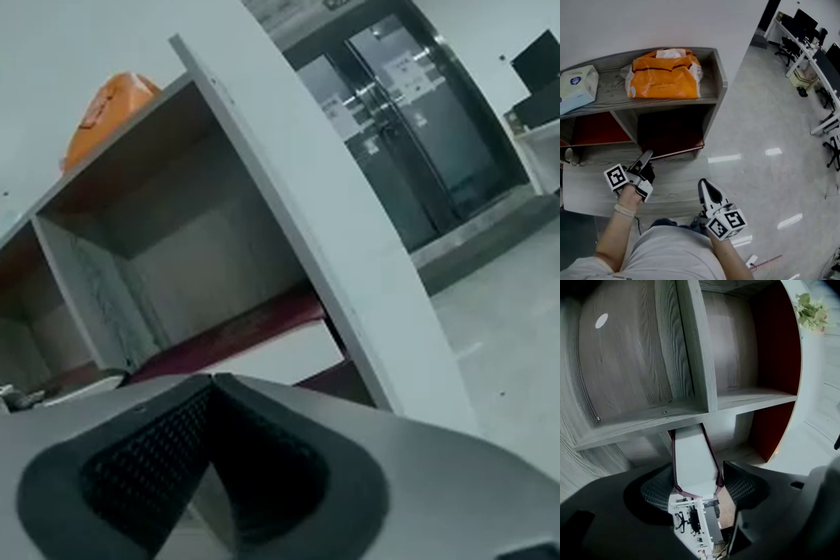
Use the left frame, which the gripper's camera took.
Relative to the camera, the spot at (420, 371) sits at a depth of 0.4 m.
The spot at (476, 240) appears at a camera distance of 2.7 m.
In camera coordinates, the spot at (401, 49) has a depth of 2.5 m.
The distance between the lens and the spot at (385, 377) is 0.3 m.
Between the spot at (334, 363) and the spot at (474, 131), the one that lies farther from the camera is the spot at (474, 131).
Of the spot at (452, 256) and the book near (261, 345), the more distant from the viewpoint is the spot at (452, 256).
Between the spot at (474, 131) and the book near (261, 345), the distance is 3.3 m.
